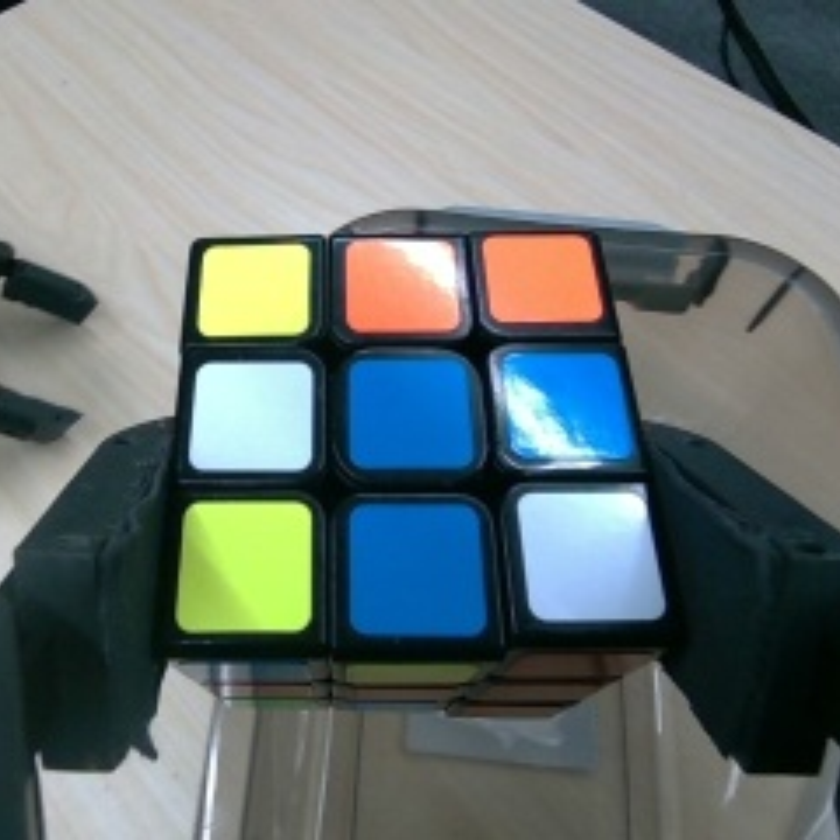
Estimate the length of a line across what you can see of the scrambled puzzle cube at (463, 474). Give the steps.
True span ≈ 5.4 cm
Opposite edges: (172, 482), (648, 470)
Span in pixels = √((648 − 172)² + (482 − 470)²) = 476 px
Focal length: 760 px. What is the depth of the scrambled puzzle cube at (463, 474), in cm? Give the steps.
Distance = focal length × true span ÷ span in pixels = 760 × 5.4 ÷ 476 = 8.6 cm
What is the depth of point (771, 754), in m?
0.072
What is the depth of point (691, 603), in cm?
8.0
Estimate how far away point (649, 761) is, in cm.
28.0
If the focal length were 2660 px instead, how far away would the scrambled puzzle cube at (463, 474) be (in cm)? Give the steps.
Distance = focal length × true span ÷ span in pixels = 2660 × 5.4 ÷ 476 = 30.2 cm
